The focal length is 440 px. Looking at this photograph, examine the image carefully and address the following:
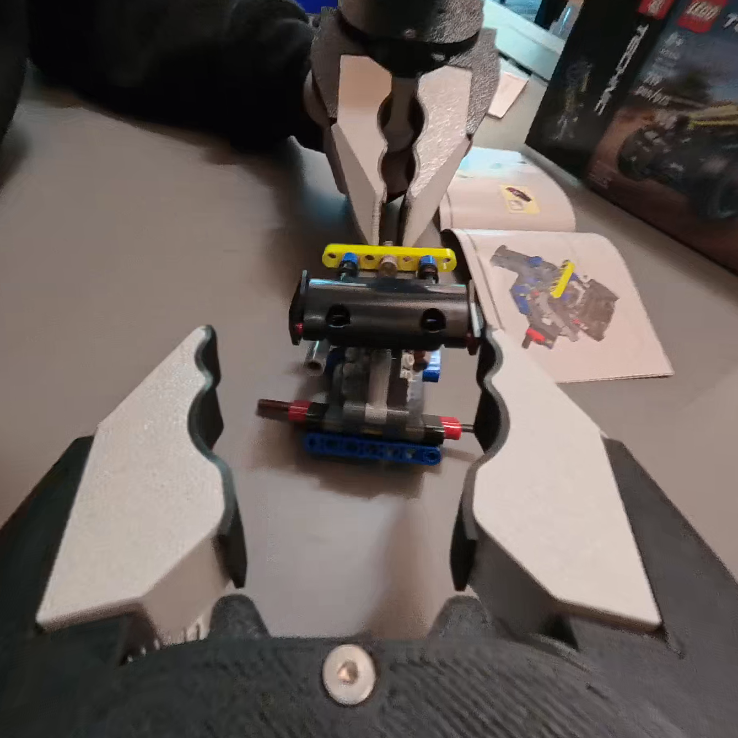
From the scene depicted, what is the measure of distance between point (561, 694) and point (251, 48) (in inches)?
14.11

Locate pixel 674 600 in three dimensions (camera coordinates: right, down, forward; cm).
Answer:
(4.2, 3.2, 6.3)

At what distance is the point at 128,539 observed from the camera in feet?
0.218

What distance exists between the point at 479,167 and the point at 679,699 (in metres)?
0.369

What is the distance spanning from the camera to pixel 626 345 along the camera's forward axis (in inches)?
10.40

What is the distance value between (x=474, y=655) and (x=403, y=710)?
0.40 inches

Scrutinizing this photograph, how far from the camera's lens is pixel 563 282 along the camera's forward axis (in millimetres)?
277

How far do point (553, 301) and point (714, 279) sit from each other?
6.27 inches

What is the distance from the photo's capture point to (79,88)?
0.337 metres

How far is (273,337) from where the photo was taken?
227 mm

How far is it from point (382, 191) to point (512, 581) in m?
0.163

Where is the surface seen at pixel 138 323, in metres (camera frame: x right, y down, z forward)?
(-0.116, -0.023, 0.216)

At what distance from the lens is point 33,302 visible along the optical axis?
0.212 meters

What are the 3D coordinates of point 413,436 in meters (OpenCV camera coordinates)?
(0.017, 0.027, 0.179)

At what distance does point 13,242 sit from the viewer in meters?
0.233

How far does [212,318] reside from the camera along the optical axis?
227 mm

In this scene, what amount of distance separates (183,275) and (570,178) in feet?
1.130

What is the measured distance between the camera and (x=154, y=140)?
1.052ft
